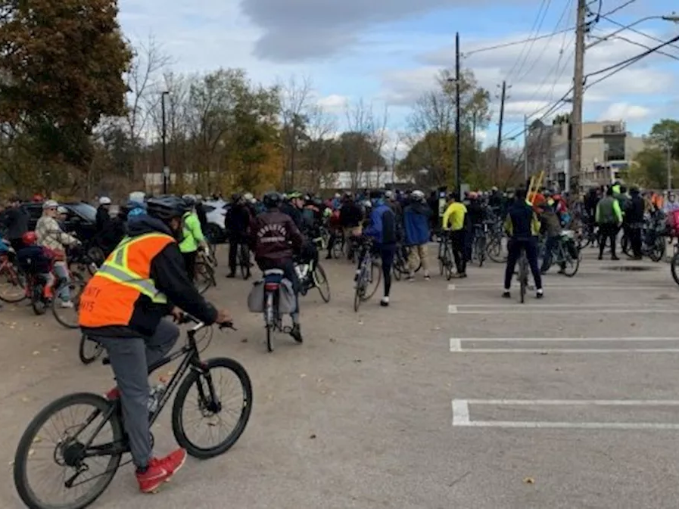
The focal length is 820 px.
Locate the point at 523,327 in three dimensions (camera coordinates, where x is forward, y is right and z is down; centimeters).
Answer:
(1030, 234, 93)

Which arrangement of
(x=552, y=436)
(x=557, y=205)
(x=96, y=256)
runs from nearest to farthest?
1. (x=552, y=436)
2. (x=96, y=256)
3. (x=557, y=205)

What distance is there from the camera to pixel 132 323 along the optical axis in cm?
450

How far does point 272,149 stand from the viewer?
56.3 m

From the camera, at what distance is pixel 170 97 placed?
157ft

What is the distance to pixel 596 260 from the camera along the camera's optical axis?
19731 mm

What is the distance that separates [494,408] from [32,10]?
19.4 metres

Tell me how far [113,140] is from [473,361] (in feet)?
127

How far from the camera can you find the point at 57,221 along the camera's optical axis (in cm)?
1270

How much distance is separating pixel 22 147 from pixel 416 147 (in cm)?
3151

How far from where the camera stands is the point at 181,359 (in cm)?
519

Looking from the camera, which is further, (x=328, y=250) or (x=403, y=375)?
(x=328, y=250)

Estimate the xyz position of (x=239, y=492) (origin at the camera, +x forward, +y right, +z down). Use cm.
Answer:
(465, -57, 135)

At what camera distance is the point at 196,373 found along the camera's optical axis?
5170 mm

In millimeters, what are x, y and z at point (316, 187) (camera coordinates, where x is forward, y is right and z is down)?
(60316, -1668, -4916)

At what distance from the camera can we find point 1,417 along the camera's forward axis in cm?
649

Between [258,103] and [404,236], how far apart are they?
135ft

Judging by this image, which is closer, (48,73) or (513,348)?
(513,348)

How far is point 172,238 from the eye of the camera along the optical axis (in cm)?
469

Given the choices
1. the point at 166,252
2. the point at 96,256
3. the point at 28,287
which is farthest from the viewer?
the point at 96,256

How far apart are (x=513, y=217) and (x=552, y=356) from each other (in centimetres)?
456

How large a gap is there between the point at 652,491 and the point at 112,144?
42.4 metres
